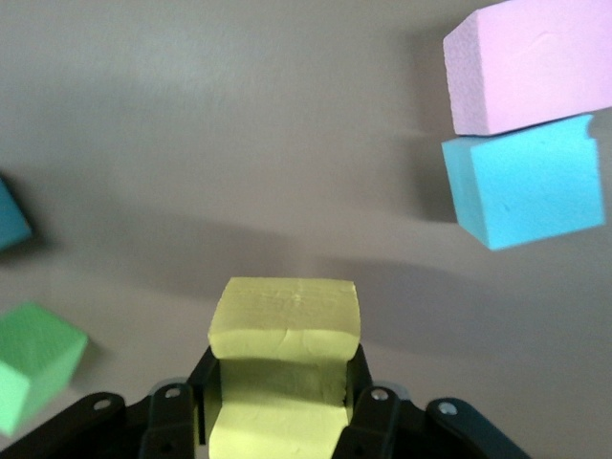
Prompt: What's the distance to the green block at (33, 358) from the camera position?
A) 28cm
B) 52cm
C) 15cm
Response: A

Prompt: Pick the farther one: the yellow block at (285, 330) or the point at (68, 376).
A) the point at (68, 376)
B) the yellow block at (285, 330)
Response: A

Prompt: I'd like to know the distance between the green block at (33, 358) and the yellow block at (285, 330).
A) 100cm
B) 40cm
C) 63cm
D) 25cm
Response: D

